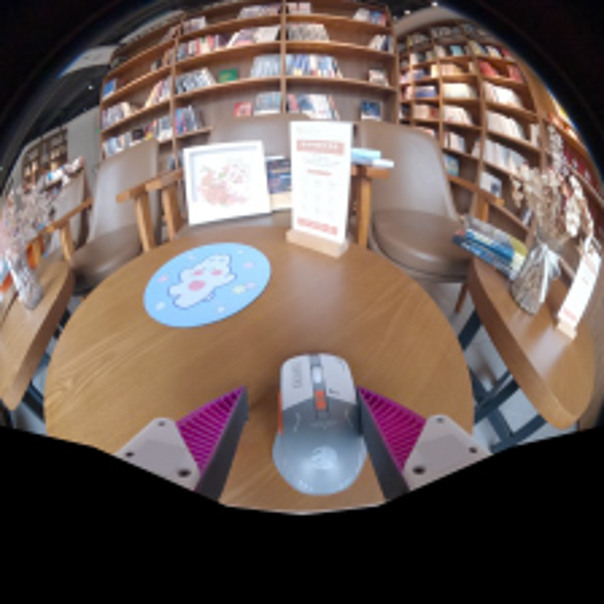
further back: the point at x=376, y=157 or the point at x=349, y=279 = the point at x=376, y=157
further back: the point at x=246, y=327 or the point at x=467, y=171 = the point at x=467, y=171
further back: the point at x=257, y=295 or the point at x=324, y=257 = the point at x=324, y=257
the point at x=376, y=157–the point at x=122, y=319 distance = 0.734 m
